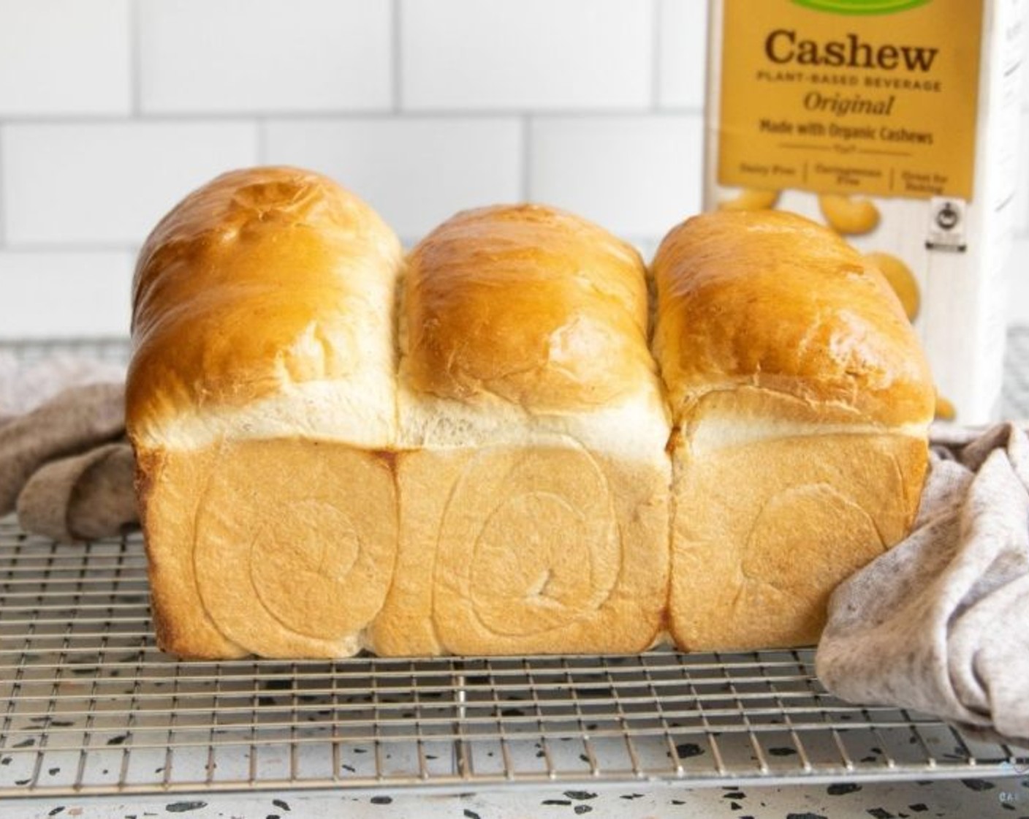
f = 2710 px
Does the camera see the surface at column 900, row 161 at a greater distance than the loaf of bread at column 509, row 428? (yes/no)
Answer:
Yes
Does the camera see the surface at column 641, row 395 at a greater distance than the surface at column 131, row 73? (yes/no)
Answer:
No
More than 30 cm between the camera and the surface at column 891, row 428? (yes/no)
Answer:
Yes
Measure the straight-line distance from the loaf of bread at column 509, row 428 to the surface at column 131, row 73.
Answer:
About 36.8 cm
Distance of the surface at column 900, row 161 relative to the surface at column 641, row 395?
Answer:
About 18.4 cm
